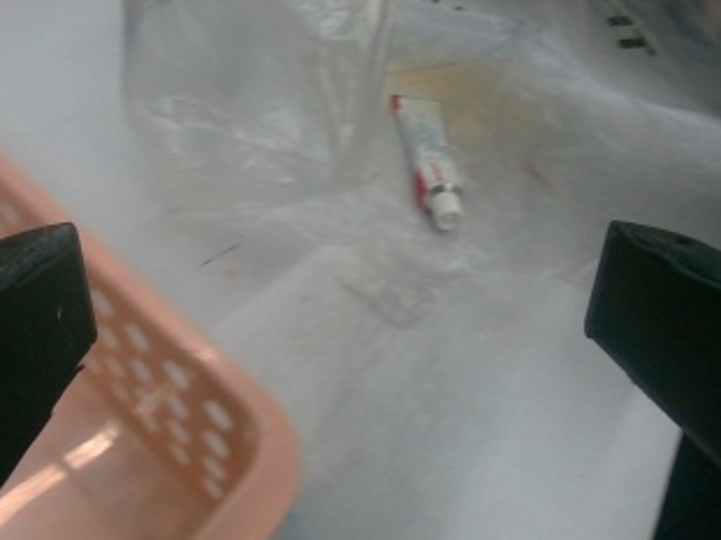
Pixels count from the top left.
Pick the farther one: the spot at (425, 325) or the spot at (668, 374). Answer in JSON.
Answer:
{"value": "spot at (425, 325)"}
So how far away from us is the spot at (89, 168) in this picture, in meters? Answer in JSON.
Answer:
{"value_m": 0.253}
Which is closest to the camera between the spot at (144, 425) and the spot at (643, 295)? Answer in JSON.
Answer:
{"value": "spot at (643, 295)"}
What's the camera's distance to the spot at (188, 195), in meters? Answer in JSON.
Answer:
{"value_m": 0.255}
